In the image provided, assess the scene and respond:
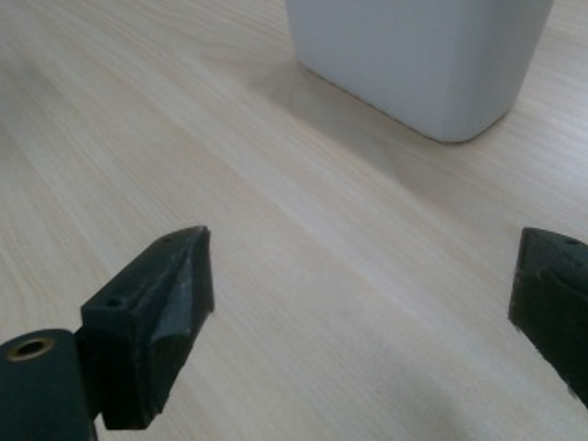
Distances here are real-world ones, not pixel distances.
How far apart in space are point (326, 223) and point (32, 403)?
0.501ft

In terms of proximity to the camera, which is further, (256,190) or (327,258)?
(256,190)

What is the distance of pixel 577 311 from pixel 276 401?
0.371 ft

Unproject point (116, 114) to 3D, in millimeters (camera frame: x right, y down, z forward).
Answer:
(-115, -69, 270)

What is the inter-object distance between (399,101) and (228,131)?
10.3 cm

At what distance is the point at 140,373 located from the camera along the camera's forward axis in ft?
0.225

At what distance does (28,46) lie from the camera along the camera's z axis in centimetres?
34.1

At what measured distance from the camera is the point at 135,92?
0.925 feet

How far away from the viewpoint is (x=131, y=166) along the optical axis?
9.41 inches

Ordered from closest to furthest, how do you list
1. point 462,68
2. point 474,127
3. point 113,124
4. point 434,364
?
point 434,364 → point 462,68 → point 474,127 → point 113,124

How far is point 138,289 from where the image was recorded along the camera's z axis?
2.80 inches

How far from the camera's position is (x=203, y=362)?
16.5 cm

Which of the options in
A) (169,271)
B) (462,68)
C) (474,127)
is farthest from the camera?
(474,127)

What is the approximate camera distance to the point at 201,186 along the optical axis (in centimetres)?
22.3

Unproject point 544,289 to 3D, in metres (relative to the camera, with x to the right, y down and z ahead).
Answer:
(0.053, 0.015, 0.081)

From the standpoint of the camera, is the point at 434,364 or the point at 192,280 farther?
the point at 434,364

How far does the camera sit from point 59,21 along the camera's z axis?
1.186ft

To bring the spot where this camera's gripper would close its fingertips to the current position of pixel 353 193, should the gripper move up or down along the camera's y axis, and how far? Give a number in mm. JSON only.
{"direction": "up", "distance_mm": 20}

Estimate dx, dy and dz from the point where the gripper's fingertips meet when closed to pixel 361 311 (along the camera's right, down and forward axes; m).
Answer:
(0.011, 0.032, 0.056)

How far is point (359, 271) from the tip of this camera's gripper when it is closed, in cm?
7.1

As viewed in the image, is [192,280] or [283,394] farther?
[283,394]

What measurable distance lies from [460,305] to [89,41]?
13.46 inches

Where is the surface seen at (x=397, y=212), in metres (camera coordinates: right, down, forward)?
(0.051, -0.004, 0.194)

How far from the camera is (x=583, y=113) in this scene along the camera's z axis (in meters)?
0.216

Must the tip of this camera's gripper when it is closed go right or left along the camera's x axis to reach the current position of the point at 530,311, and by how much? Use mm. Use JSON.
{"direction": "right", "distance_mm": 36}

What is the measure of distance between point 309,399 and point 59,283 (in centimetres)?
13.2

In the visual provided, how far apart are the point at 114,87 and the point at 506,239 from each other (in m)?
0.270
